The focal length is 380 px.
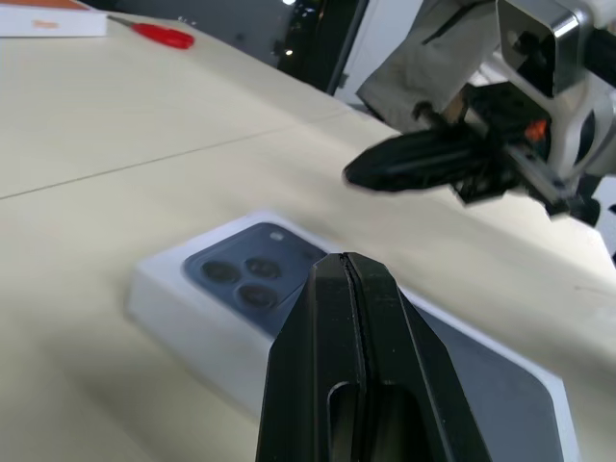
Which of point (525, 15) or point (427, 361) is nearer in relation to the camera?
point (427, 361)

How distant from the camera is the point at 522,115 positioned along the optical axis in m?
0.186

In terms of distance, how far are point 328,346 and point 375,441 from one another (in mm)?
17

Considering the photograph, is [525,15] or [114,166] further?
[114,166]

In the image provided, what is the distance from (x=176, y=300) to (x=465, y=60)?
3.117ft

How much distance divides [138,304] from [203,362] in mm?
37

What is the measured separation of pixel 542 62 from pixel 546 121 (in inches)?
1.44

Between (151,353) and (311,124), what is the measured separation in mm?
406

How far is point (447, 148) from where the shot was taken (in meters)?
0.194

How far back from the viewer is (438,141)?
0.641ft

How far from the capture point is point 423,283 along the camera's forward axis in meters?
0.263

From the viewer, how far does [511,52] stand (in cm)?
18.1

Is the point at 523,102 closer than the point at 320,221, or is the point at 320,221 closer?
the point at 523,102

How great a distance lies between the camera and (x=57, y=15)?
0.427 meters

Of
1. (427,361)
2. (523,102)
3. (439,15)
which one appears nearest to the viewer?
(427,361)

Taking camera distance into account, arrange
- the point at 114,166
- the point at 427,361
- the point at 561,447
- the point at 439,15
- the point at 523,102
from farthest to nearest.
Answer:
the point at 439,15 → the point at 114,166 → the point at 523,102 → the point at 561,447 → the point at 427,361

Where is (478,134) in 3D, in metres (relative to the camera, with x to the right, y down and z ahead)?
(0.088, -0.051, 0.196)

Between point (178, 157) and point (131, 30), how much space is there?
1.393 ft

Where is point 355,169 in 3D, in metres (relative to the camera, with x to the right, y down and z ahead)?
(0.023, -0.031, 0.191)

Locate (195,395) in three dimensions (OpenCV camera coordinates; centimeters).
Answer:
(-4.3, 6.2, 14.1)

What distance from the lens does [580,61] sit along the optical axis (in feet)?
0.521

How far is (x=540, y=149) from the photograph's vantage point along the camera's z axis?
196mm

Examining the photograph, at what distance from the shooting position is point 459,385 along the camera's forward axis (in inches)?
2.37
